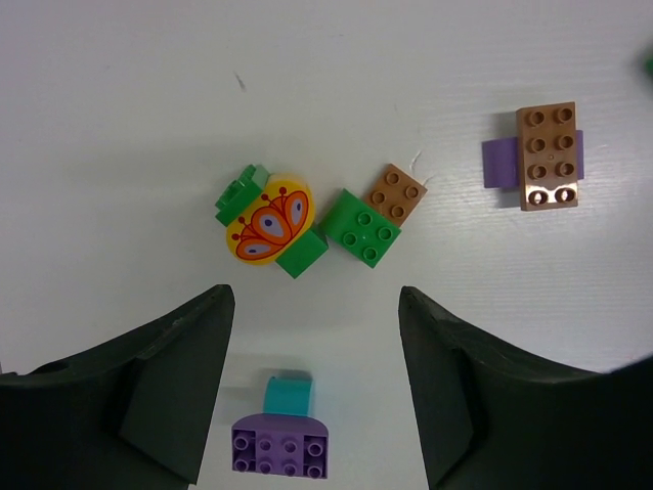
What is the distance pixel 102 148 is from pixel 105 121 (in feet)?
0.07

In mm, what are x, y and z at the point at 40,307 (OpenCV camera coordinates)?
(-234, 51, 324)

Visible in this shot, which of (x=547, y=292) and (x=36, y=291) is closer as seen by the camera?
(x=547, y=292)

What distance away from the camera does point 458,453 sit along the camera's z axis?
81 mm

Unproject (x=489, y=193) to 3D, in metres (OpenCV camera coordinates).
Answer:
(0.113, -0.035, 0.275)

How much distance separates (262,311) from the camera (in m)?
0.30

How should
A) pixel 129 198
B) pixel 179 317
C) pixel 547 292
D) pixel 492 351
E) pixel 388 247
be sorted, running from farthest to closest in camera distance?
pixel 129 198 > pixel 547 292 > pixel 388 247 > pixel 179 317 > pixel 492 351

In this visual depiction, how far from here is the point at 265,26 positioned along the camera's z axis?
0.904 feet

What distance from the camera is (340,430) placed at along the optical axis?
310 millimetres

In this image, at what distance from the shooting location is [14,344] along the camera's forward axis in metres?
0.33

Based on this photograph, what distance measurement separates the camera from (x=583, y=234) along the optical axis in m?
0.27

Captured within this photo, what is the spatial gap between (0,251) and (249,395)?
9.13 inches

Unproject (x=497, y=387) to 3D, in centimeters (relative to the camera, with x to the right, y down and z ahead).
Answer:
(2.7, 2.2, 6.1)

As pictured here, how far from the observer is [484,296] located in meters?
0.28

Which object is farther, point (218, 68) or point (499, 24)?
point (218, 68)

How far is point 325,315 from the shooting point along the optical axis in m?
0.30

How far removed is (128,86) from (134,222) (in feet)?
0.33

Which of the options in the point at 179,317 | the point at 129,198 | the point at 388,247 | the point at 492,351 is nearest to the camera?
the point at 492,351

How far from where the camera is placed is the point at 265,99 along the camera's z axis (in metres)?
0.28

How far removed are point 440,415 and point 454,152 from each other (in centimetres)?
21.5

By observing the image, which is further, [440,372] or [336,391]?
[336,391]

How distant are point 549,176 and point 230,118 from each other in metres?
0.21
